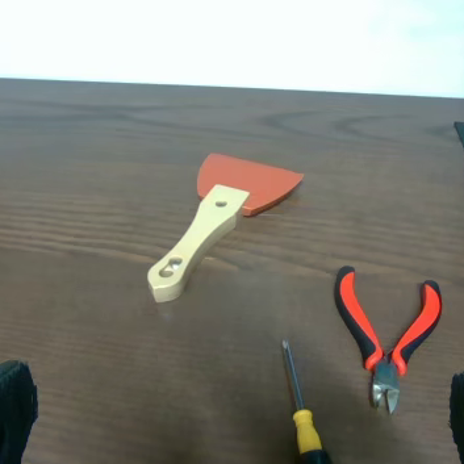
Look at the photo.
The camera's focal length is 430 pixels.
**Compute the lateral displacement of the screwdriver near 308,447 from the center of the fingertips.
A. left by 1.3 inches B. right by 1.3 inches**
B. right by 1.3 inches

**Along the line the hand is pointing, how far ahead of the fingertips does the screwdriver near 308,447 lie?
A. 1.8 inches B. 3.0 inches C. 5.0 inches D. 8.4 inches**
B. 3.0 inches

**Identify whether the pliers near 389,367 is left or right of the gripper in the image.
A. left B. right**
B. right

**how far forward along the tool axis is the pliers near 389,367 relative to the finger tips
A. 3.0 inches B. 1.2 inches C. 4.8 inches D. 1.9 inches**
C. 4.8 inches

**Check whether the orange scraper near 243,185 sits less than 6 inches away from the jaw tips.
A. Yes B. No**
B. No

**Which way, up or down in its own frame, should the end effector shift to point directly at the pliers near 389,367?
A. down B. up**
A. down

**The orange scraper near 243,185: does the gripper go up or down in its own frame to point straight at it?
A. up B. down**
B. down

